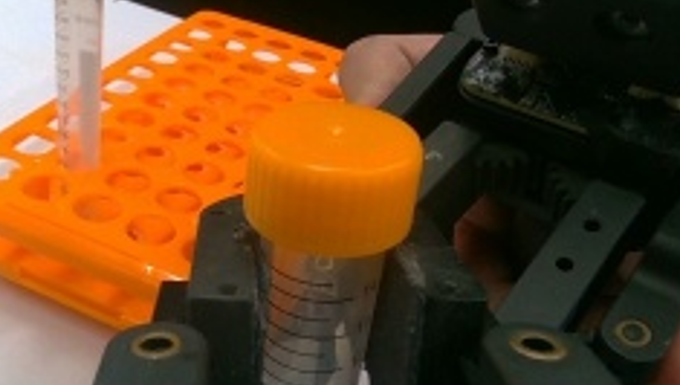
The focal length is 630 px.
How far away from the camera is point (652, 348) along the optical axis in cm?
10.4

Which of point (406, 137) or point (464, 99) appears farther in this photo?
point (464, 99)

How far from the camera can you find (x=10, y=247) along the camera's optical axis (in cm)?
22.5

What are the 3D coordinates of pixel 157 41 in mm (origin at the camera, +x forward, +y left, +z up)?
(351, 104, 85)

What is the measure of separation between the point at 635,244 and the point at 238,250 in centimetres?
8.0

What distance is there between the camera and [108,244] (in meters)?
0.205

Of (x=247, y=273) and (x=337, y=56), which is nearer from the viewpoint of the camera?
(x=247, y=273)

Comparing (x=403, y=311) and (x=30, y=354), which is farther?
(x=30, y=354)

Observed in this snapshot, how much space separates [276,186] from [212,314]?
0.018 meters

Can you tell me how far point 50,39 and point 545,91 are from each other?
386 millimetres

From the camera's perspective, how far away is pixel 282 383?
9.2 cm

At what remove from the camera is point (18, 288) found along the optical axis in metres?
0.240

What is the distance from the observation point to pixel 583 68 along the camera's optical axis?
0.139 meters

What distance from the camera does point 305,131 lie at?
0.280ft

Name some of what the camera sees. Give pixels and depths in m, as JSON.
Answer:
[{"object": "orange cap", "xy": [331, 178], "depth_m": 0.078}]

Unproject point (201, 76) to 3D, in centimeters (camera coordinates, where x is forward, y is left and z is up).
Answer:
(33.8, 7.6, 6.3)

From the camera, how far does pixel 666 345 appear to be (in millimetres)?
105

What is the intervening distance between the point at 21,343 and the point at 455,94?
0.583 ft
